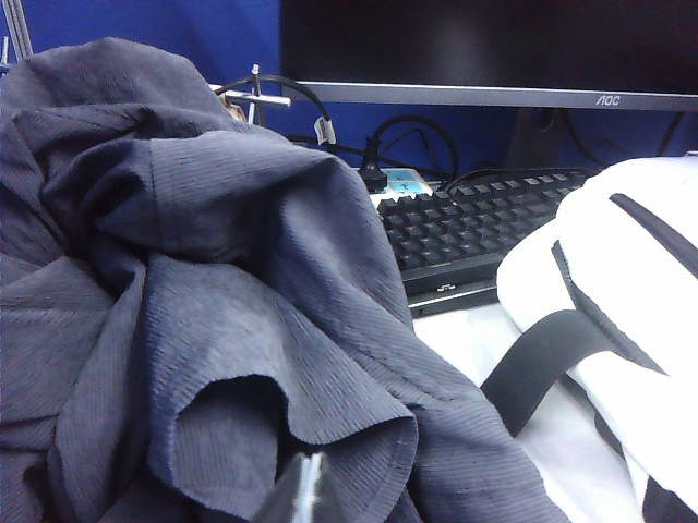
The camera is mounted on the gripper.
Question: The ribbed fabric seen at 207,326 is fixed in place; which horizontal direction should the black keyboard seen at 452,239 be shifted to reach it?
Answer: Left.

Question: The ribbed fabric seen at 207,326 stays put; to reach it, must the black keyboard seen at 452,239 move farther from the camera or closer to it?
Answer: Closer.

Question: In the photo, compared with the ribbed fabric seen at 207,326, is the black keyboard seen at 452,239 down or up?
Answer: Up.

